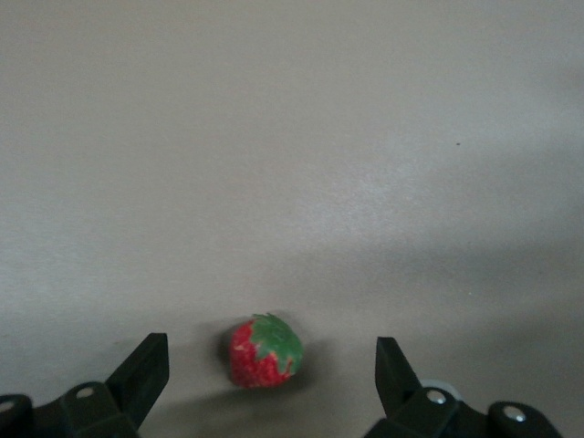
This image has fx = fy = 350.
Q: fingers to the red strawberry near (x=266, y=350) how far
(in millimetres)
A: about 17mm
